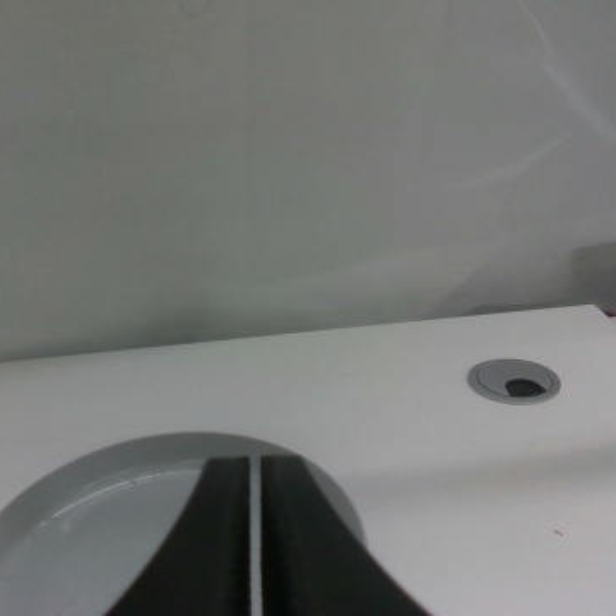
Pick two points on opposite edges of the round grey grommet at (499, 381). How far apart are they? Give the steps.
True size ≈ 5.8 cm
Opposite edges: (467, 381), (558, 381)
Size in the image = 558 − 467 = 91 px
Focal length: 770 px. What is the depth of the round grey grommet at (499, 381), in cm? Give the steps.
Depth = focal length × true size / size in the image = 770 × 5.8 / 91 = 49.1 cm
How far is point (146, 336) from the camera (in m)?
0.62
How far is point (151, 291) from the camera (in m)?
0.61
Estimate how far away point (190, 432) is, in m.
0.45
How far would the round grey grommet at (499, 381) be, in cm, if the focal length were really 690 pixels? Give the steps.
Depth = focal length × true size / size in the image = 690 × 5.8 / 91 = 44.0 cm
